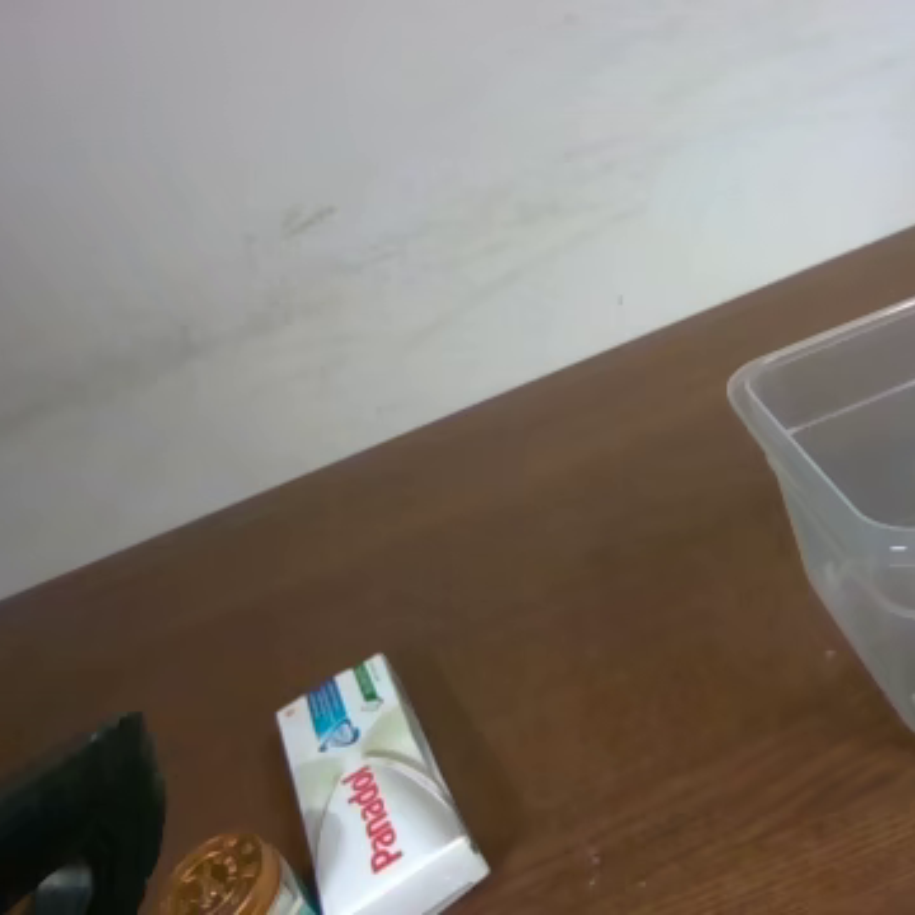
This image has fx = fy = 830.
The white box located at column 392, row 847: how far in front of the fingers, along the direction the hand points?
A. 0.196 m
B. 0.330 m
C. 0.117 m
C.
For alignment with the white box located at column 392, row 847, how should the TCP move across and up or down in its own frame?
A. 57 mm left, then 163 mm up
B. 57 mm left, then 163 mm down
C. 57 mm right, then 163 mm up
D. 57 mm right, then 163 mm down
B.
